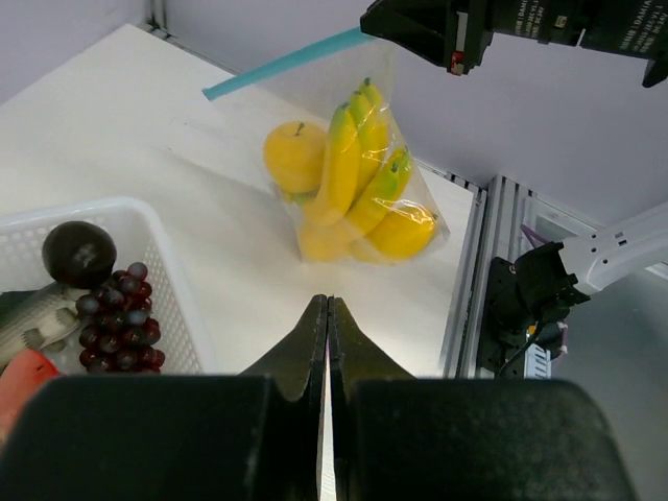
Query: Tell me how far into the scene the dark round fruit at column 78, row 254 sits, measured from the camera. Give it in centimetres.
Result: 38.6
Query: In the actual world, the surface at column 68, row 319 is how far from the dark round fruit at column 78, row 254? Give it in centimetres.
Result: 7.4
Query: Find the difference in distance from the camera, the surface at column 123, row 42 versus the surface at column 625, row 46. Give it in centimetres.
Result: 47.1
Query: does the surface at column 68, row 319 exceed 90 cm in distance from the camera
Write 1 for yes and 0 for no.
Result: 0
